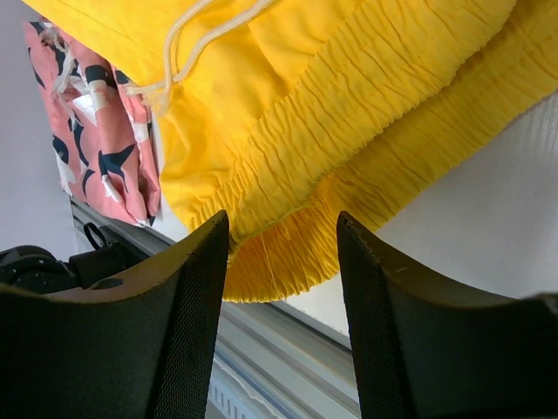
From this vantage point, how far off is the surface at (147, 143) in meters? Tell me briefly. Answer: Maybe 0.353 m.
What depth does the camera see the surface at (463, 228) at in meters? Tell me briefly. Answer: Close to 0.155 m.
How far away does the surface at (452, 158) sit from the point where this was shot in meters? Tell me briefly. Answer: Its depth is about 0.141 m.
Tell me how far it is between the surface at (255, 346) and the surface at (463, 228). Report lengths in meters. Tell me briefly. Answer: Just about 0.190 m.
What's the length of the vector from the surface at (374, 267) to the surface at (485, 388) in meters? Tell me briefly. Answer: roughly 0.048 m
